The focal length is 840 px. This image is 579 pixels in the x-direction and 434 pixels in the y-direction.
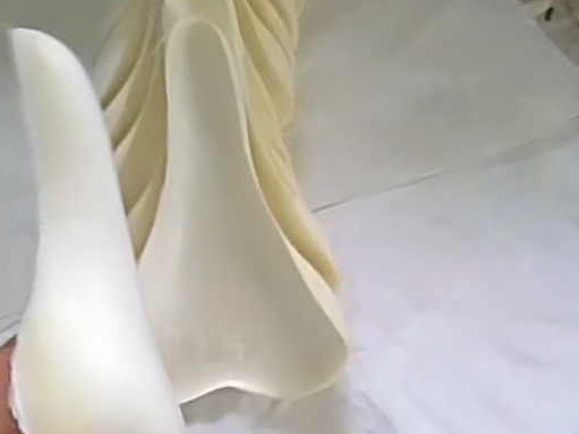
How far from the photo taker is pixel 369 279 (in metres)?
0.663

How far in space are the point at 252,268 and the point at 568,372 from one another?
0.262 meters

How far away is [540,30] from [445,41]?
0.306 ft

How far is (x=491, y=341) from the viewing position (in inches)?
26.08

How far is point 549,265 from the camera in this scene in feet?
2.273

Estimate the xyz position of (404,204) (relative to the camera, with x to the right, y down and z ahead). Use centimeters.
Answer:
(9.4, -1.1, 70.0)

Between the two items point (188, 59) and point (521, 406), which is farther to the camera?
point (521, 406)

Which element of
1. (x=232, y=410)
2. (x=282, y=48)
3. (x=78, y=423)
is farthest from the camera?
(x=282, y=48)

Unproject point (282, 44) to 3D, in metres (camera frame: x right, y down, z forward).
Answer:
(-0.006, -0.141, 0.685)

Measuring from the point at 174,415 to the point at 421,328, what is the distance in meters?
0.296

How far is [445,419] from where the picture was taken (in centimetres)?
62.2

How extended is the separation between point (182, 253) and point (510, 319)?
271 millimetres

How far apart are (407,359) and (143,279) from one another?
0.694 feet

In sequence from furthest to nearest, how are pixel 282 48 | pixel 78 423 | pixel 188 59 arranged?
pixel 282 48, pixel 188 59, pixel 78 423

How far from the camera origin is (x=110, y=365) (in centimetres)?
39.7

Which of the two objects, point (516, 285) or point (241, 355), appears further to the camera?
point (516, 285)

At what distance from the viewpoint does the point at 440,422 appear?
2.034 ft

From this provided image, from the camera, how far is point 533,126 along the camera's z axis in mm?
743

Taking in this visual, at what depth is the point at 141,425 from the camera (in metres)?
0.390

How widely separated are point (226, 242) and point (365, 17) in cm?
32.4

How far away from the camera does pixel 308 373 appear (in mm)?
588

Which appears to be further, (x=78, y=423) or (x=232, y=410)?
(x=232, y=410)

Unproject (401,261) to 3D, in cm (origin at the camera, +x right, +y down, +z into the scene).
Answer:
(8.9, 3.5, 67.7)
